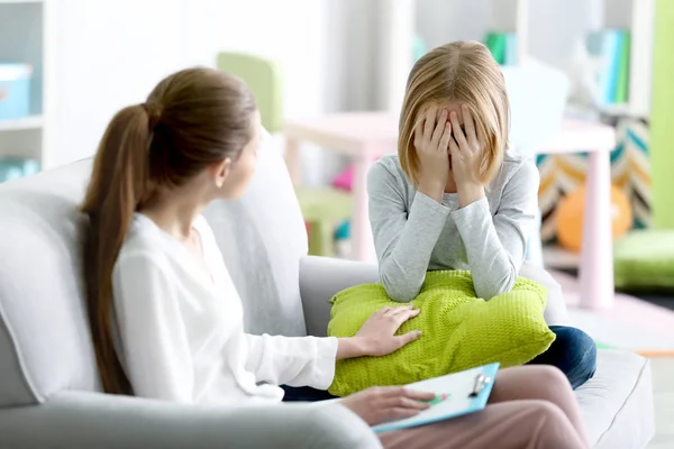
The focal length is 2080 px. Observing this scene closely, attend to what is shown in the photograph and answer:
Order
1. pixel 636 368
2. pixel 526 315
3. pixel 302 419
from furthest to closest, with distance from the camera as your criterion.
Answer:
1. pixel 636 368
2. pixel 526 315
3. pixel 302 419

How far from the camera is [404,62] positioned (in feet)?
24.5

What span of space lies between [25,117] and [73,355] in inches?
148

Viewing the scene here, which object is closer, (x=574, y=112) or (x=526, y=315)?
(x=526, y=315)

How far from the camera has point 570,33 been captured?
7656mm

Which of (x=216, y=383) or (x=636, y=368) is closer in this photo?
(x=216, y=383)

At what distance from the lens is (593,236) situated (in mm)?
6587

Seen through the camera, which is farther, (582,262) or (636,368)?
(582,262)

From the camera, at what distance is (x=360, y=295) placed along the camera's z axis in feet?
12.2

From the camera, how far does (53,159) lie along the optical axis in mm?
6695

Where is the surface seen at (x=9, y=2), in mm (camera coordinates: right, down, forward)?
(-1025, -694, 6505)

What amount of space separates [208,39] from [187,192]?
451 cm

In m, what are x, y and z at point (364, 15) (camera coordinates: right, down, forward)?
(0.10, -0.79, 7.83)

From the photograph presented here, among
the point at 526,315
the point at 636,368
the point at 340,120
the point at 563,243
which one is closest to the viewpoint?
the point at 526,315

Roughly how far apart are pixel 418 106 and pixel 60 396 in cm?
102

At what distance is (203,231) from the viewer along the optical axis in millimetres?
3150

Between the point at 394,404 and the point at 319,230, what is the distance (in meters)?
3.63

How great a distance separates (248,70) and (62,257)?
3407 mm

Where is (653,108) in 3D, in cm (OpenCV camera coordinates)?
(111, -41, 728)

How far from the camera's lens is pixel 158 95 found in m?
2.90

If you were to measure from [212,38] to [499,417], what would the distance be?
466 cm

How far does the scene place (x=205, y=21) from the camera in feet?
24.1

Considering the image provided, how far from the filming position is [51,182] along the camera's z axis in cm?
323
